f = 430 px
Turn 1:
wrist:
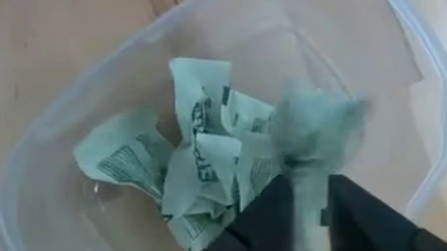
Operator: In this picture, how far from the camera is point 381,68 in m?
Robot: 0.190 m
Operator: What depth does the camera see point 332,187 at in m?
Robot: 0.099 m
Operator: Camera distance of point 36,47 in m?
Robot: 0.163 m
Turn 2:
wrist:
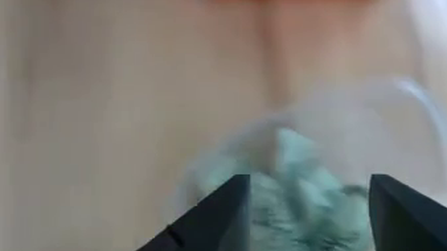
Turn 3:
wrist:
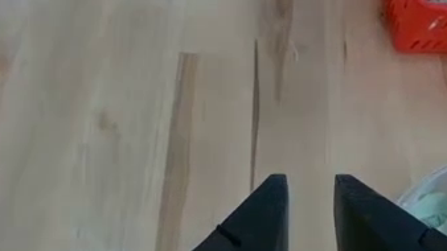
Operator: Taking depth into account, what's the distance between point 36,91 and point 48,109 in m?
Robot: 0.012 m
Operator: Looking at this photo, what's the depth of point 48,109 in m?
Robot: 0.235 m
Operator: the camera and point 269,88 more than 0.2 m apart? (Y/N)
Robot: Y
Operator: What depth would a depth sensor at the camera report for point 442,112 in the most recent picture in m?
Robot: 0.242 m
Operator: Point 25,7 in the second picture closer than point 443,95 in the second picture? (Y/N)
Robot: Y
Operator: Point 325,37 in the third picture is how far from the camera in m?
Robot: 0.263 m
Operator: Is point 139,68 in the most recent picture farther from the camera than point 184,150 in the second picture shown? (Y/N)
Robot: Y
